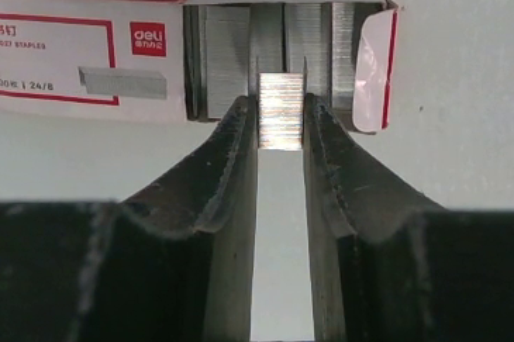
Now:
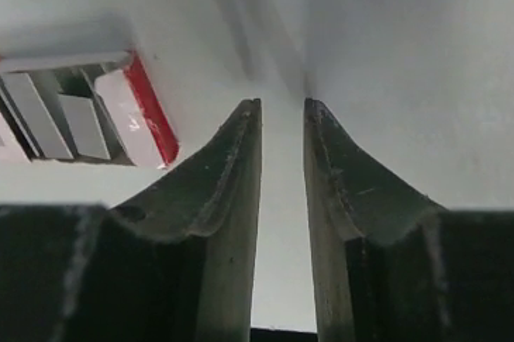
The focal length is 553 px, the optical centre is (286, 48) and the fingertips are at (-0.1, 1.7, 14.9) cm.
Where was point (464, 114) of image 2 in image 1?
out of view
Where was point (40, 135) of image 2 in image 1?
[213, 89]
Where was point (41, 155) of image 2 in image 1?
[201, 115]
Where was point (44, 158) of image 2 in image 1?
[204, 118]
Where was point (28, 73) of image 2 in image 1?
[251, 7]
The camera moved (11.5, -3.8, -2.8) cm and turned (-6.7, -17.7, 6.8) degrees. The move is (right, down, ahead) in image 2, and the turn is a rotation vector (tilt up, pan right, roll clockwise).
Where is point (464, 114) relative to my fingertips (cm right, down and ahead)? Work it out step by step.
In image 1: out of view, so can't triangulate
Estimated depth ≈ 13.5 cm
Right of the camera = (x − centre x) × depth ÷ focal length = (464 − 286) × 13.5 ÷ 553 = 4.3 cm
Down from the camera = (y − centre y) × depth ÷ focal length = (114 − 48) × 13.5 ÷ 553 = 1.6 cm
Offset = (right, down, depth) − fingertips = (4.3, 1.6, 13.5) − (-0.1, 1.7, 14.9) = (4.4, -0.1, -1.4) cm
Between the fingers? maybe
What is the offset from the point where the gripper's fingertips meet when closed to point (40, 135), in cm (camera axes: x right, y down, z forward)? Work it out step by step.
In image 1: (213, 89)
Lens distortion: small
Corrected for the turn = (213, 89) rotated by (6.7, 17.7, -6.8) degrees = (387, 22)
Shift in x = 387 − 40 = 347 px
Pixels from centre = 387 − 286 = 101 px
Depth = (focal length × move right − pixels from centre × move ahead) ÷ shift = (553 × 11.5 − 101 × (-2.8)) ÷ 347 = (6359.5 − (-282.8)) ÷ 347 = 6642.3 ÷ 347 = 19.1 cm
Right of the camera = (x − centre x) × depth ÷ focal length = (40 − 286) × 19.1 ÷ 553 = -8.5 cm
Down from the camera = (y − centre y) × depth ÷ focal length = (135 − 48) × 19.1 ÷ 553 = 3.0 cm
Offset = (right, down, depth) − fingertips = (-8.5, 3.0, 19.1) − (-0.1, 1.7, 14.9) = (-8.4, 1.3, 4.2) cm
Between the fingers? no
